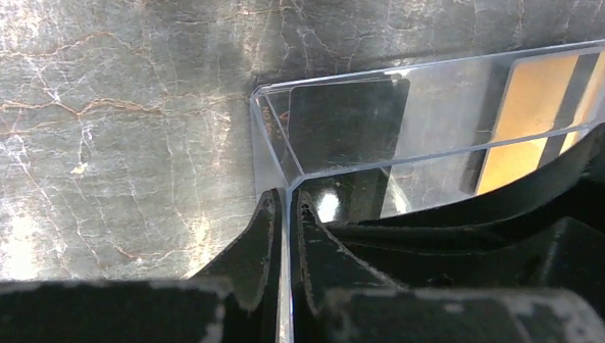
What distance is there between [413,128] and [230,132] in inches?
3.54

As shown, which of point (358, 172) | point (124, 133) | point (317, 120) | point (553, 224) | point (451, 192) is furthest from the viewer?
point (451, 192)

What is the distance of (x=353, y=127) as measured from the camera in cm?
20.5

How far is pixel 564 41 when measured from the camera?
215 mm

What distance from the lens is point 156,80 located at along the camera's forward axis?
0.543 ft

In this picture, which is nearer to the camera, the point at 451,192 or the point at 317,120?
the point at 317,120

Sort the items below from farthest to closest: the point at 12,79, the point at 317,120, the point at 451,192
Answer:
the point at 451,192 → the point at 317,120 → the point at 12,79

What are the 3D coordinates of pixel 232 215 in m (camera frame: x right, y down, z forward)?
(-0.034, 0.021, 0.216)

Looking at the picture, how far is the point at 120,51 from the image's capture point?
0.510ft

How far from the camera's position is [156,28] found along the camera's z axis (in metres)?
0.154

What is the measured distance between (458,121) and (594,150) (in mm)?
125

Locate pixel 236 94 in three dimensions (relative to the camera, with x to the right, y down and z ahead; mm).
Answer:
(-27, -32, 179)

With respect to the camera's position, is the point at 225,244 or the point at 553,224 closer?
the point at 553,224

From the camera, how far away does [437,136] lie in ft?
0.735

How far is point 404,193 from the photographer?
0.241 metres

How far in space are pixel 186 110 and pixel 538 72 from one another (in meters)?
0.172

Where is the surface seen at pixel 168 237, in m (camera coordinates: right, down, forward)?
(-0.064, 0.031, 0.212)

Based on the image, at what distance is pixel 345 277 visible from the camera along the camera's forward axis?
0.268 feet

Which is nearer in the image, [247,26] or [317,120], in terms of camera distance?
[247,26]

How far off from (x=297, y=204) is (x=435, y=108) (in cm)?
11.4

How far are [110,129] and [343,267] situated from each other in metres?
0.124

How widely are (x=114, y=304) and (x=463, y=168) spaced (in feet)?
0.764

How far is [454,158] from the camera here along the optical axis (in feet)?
0.773
